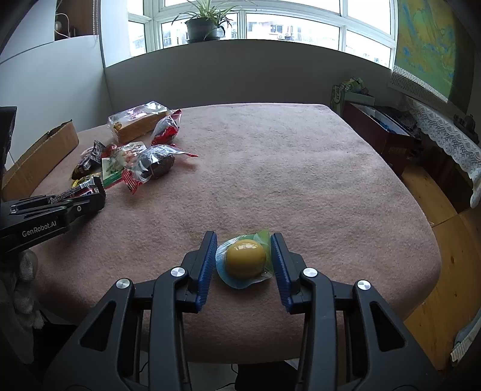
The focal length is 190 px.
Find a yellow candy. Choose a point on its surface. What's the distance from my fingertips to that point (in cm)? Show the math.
Where the fingertips would meet: pixel (242, 241), depth: about 12.9 cm
Yellow candy: pixel (244, 255), depth: about 10.6 cm
Ahead = object depth - fingertip depth = 10.6 - 12.9 = -2.3 cm
Right of the fingertips: about 0.1 cm
Down from the fingertips: about 0.3 cm
Total distance = sqrt(ahead^2 + right^2 + down^2) = sqrt((-2.3)^2 + 0.1^2 + 0.3^2) = 2.3 cm
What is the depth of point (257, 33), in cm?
109.3
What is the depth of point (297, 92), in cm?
75.2
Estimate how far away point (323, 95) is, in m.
0.76
